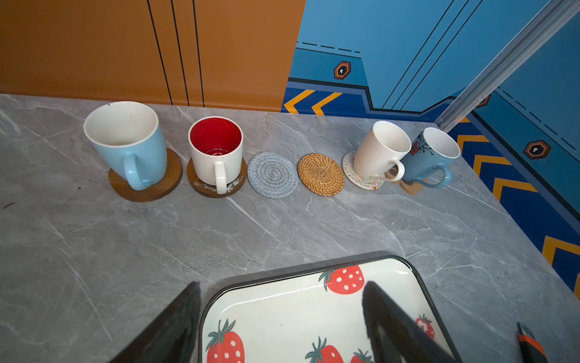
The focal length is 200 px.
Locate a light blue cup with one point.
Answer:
(129, 142)

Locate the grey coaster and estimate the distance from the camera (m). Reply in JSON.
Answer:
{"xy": [273, 174], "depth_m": 0.414}

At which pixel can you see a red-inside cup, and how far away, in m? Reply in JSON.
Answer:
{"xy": [215, 148], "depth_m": 0.378}

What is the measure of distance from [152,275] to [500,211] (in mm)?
771

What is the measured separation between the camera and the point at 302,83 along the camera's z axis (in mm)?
518

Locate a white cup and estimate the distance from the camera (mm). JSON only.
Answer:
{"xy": [381, 150], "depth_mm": 384}

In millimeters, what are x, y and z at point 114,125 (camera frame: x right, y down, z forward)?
(-241, -71, 291)

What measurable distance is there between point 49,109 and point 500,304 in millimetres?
914

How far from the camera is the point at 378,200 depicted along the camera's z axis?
0.447 meters

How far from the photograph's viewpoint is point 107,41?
378 mm

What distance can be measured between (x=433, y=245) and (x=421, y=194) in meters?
0.120

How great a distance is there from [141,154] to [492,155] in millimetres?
877

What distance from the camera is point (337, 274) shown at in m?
0.328

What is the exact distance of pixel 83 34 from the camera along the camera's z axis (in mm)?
363

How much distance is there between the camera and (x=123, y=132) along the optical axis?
12.04 inches

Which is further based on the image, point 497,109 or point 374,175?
point 497,109

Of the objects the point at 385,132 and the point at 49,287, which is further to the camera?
the point at 385,132

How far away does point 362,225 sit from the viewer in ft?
1.320

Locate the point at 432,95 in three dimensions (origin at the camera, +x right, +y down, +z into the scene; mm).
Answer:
(468, -242, 634)

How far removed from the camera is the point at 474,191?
1.762 ft

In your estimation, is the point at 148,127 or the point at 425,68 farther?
the point at 425,68
